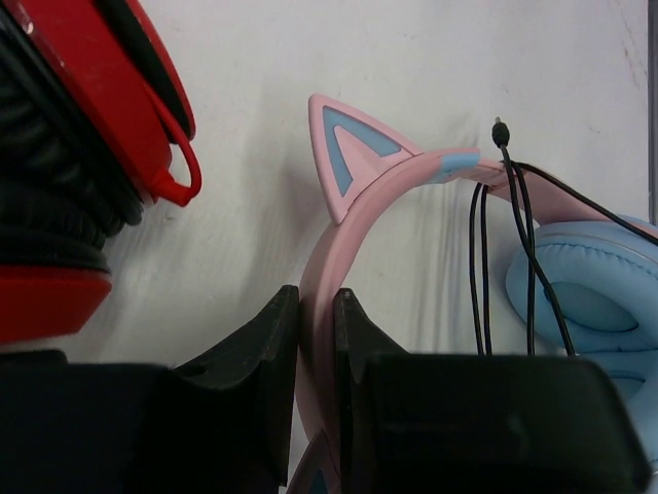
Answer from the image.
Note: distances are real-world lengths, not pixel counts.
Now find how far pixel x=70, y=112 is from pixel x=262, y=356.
65 mm
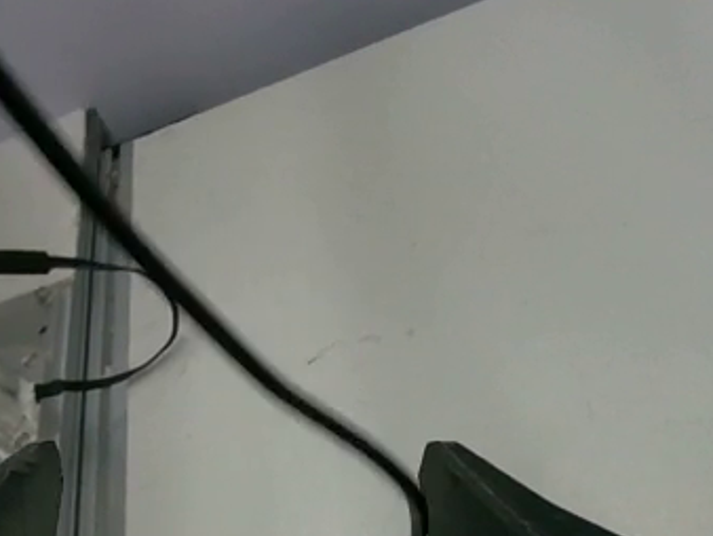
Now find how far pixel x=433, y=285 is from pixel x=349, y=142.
143 mm
